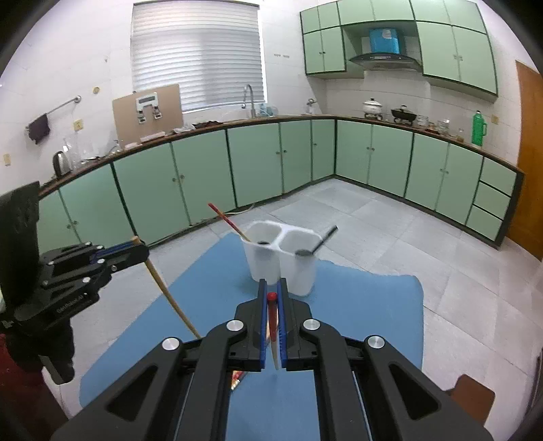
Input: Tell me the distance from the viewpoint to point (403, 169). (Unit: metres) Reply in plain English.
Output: The distance from the camera to point (403, 169) is 1.697m.
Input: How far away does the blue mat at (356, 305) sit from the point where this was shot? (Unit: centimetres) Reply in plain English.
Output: From the lens, the blue mat at (356, 305) is about 38.1cm away.
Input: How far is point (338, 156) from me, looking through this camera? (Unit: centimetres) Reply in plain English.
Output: Point (338, 156) has a depth from the camera of 230.3cm.
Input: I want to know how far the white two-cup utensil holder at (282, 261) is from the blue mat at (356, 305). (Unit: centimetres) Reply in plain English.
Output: The segment joining the white two-cup utensil holder at (282, 261) and the blue mat at (356, 305) has a length of 18.2cm.
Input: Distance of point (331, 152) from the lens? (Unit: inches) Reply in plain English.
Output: From the viewpoint of this photo, point (331, 152) is 89.0in away.
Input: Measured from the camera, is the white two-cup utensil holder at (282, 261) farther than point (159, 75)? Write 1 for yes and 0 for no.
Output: 0
